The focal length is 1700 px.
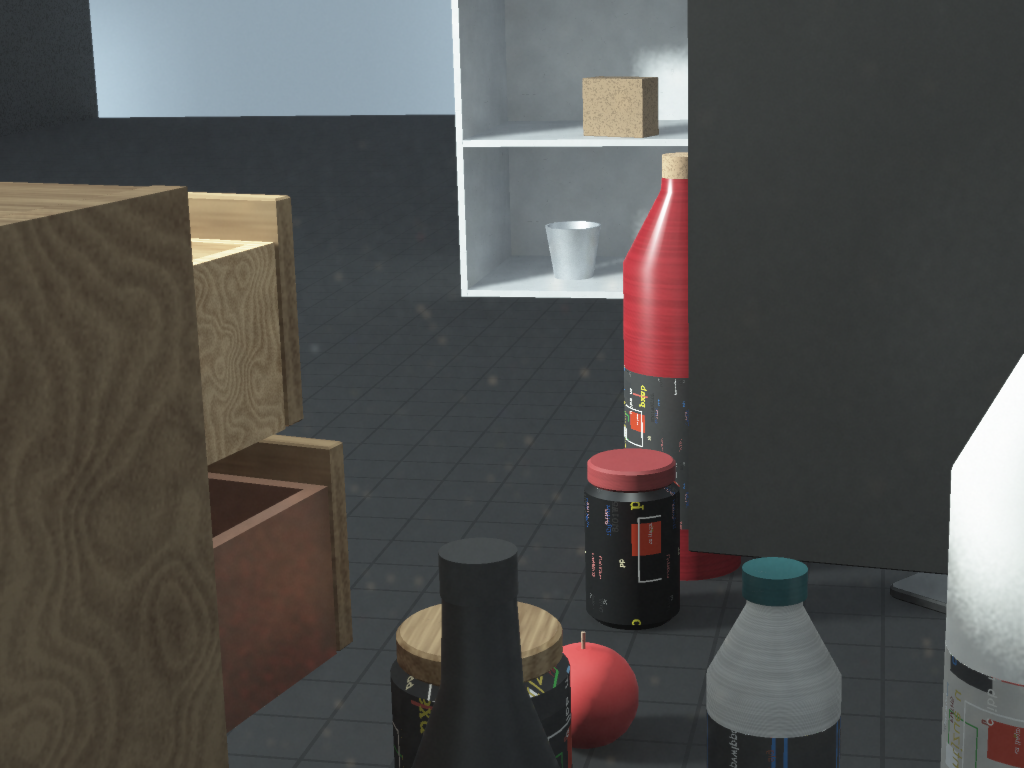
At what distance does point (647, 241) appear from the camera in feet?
4.02

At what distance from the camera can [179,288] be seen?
62.2 centimetres

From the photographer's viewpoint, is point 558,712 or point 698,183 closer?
point 558,712

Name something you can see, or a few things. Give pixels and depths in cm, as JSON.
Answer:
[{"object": "bottle", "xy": [773, 679], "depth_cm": 76.6}]

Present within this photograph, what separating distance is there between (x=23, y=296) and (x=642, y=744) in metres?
0.56

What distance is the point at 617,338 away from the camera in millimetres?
2091

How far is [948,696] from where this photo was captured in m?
0.73

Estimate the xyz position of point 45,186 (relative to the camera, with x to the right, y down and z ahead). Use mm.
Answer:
(-176, -74, 638)

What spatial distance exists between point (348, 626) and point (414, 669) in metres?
0.05

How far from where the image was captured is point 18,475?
1.803ft

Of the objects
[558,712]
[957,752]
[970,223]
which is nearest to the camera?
[957,752]

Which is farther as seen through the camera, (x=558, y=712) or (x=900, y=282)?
(x=900, y=282)

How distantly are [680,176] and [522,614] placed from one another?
505 mm

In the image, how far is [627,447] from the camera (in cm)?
127.1

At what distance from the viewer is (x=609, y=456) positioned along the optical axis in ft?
3.86

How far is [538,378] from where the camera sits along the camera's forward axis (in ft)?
6.22

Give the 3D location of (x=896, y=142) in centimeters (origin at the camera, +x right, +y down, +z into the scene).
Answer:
(18.8, -11.8, 83.0)

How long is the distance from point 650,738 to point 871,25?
17.12 inches
